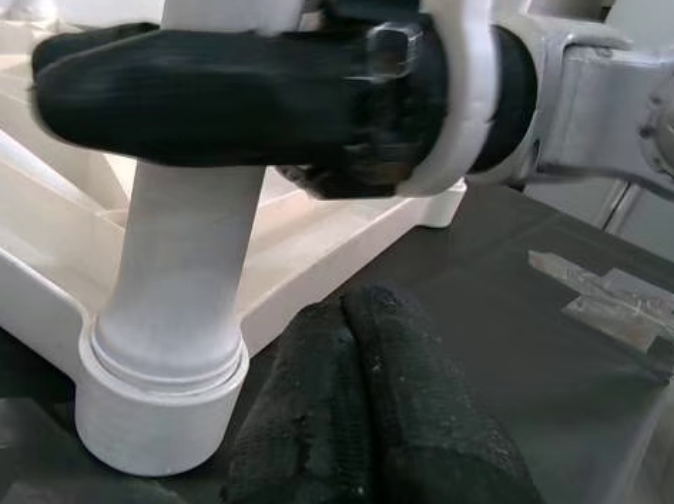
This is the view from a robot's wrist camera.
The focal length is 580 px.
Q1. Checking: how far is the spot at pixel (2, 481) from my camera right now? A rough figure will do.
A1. 167 mm

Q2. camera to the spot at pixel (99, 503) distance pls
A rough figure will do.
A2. 171 mm

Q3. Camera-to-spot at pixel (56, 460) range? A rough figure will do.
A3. 178 mm

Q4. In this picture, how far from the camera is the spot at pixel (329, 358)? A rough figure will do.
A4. 73 mm

